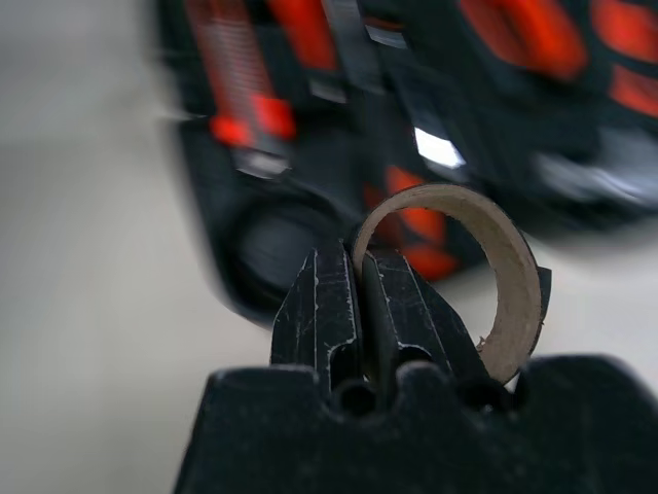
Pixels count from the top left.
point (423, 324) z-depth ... 6.7 cm
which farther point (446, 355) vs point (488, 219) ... point (488, 219)
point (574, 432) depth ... 5.2 cm
